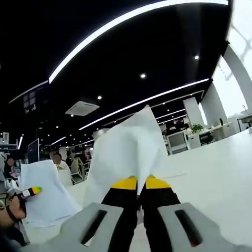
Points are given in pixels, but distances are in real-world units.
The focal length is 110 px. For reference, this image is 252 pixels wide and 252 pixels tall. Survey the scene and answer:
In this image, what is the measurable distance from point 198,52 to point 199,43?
372 millimetres

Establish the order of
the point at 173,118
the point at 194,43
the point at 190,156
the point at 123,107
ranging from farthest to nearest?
the point at 173,118
the point at 123,107
the point at 194,43
the point at 190,156

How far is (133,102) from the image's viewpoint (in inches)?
178.53

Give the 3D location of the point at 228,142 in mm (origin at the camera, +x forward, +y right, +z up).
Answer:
(564, 769, -127)

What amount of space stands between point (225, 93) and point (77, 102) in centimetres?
494.0

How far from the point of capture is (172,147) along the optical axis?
229.4 cm

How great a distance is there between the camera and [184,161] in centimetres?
61.1

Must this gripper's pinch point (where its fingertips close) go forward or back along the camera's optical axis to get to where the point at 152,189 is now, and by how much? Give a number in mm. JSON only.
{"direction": "back", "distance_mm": 40}

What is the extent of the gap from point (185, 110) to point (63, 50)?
585.4 centimetres

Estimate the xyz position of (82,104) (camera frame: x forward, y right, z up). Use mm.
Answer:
(3252, -1376, 662)

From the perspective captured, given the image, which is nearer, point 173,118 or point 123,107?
point 123,107

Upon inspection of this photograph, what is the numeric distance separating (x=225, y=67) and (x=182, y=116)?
12.429 ft

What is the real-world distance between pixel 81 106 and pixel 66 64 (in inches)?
73.05

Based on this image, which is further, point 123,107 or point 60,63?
point 123,107

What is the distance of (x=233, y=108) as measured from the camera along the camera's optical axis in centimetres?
228.7

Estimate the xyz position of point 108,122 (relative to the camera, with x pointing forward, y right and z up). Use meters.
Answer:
(5.912, -0.952, 0.212)

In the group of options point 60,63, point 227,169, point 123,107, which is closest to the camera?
point 227,169

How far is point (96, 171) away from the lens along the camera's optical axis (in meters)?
0.155

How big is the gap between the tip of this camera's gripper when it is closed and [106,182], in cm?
6.2

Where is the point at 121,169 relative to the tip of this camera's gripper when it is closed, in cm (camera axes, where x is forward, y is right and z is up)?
(0.8, -3.4, 0.1)

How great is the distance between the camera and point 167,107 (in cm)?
581.2

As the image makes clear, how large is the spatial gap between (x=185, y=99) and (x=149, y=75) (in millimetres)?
3329

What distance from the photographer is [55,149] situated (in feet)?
18.573

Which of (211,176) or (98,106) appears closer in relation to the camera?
(211,176)

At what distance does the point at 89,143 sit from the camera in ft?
17.673

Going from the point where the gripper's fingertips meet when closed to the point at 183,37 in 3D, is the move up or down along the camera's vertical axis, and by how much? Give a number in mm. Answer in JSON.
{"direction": "up", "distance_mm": 2061}

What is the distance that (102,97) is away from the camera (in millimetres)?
3777
